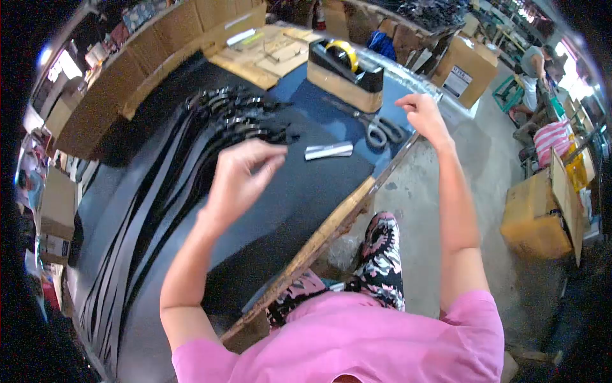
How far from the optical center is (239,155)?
21.7cm

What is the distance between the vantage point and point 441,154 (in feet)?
0.90

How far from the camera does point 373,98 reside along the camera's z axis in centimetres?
36.8

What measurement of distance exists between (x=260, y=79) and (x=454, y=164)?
1.596ft

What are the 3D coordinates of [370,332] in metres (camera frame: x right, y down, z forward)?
(0.078, 0.209, 0.221)

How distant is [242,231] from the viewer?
31.8cm

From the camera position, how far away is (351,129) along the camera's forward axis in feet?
1.27

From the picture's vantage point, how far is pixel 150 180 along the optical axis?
1.021 feet

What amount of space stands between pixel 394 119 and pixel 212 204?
1.256ft

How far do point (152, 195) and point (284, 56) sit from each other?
1.687ft

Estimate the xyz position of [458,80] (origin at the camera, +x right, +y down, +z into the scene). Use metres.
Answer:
(0.844, -0.648, 0.806)

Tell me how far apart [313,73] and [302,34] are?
0.29 meters

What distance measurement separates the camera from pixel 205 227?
215 millimetres

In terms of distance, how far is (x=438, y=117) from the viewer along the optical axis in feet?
0.87

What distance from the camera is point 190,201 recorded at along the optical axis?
329 millimetres

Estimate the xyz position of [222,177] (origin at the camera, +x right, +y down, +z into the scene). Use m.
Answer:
(-0.112, -0.013, 0.214)
